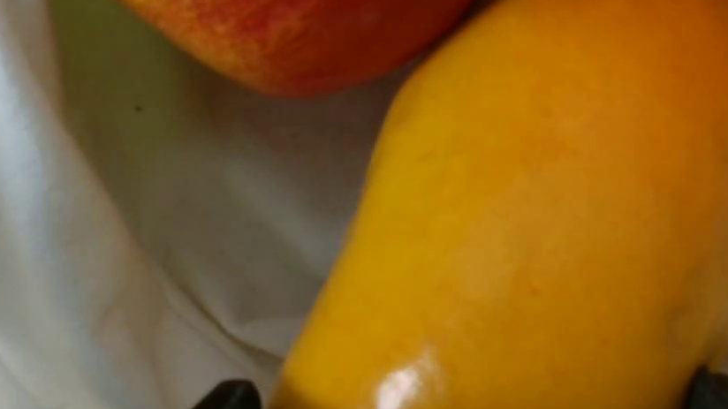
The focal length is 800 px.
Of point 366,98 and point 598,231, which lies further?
point 366,98

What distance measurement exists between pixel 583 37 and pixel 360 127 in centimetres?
5.3

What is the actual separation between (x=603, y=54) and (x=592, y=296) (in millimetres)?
34

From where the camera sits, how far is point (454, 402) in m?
0.101

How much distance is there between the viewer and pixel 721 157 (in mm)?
107

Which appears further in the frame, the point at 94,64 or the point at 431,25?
the point at 94,64

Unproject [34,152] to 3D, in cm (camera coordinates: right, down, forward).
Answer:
(-4.5, -0.7, 11.4)

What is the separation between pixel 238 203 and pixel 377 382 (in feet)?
0.204

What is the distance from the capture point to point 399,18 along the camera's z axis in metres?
0.113

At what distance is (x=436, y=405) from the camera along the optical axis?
101 mm

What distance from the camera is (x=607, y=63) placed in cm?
10.8

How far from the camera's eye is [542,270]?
102 millimetres

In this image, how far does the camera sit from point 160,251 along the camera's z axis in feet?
0.503

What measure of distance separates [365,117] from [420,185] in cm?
4.4

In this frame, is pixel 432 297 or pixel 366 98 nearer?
pixel 432 297

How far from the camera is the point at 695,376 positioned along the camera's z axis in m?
0.113

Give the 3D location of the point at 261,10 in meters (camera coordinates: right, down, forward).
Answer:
(-0.013, -0.026, 0.109)

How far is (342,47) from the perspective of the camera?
0.113 m

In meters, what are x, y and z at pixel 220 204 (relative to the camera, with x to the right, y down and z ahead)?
(-0.027, 0.000, 0.155)

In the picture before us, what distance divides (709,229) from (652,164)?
0.012m

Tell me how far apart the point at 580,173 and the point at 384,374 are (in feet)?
0.121
